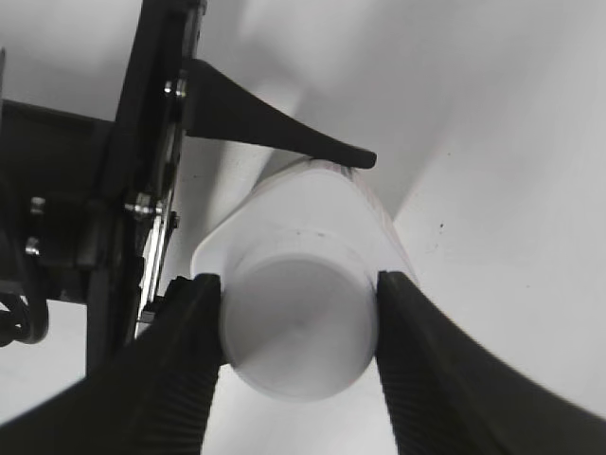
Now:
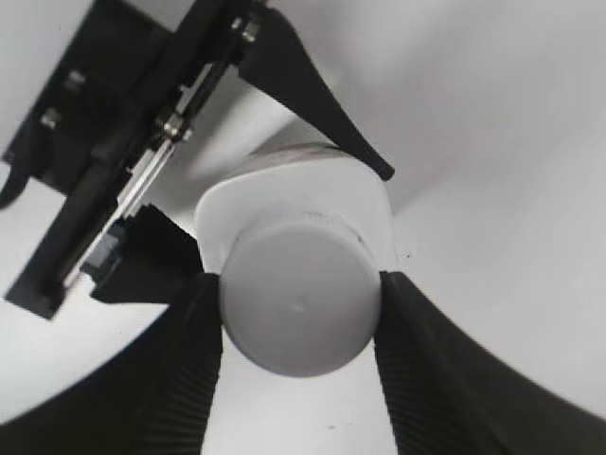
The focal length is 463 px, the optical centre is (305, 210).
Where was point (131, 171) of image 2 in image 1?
[142, 255]
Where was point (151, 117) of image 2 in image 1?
[122, 205]
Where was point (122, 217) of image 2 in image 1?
[149, 301]
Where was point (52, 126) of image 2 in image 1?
[36, 252]
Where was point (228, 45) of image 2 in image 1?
[166, 109]
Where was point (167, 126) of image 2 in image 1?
[137, 208]
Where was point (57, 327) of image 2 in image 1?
hidden
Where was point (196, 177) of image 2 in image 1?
hidden
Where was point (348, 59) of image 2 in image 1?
[306, 64]
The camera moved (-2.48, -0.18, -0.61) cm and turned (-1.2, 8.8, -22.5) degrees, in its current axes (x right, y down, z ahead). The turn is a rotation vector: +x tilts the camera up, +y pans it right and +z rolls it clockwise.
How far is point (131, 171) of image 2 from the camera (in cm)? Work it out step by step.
Same point in image 1: (142, 255)
Lens distortion: small
Corrected for the turn = (142, 255) rotated by (1.2, -8.8, 22.5) degrees = (55, 163)
Disparity in x = 55 - 131 = -76 px
Pixels from centre = 55 - 305 = -250 px
Depth = (focal length * move right - pixels from centre * move ahead) / disparity = (463 * (-2.48) - (-250) * (-0.61)) / (-76) = (-1148.24 - 152.5) / (-76) = -1300.74 / (-76) = 17.1 cm
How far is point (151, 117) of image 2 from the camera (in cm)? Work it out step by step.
Same point in image 1: (122, 205)
Lens distortion: small
Corrected for the turn = (122, 205) rotated by (1.2, -8.8, 22.5) degrees = (55, 105)
Disparity in x = 55 - 151 = -96 px
Pixels from centre = 55 - 305 = -250 px
Depth = (focal length * move right - pixels from centre * move ahead) / disparity = (463 * (-2.48) - (-250) * (-0.61)) / (-96) = (-1148.24 - 152.5) / (-96) = -1300.74 / (-96) = 13.5 cm
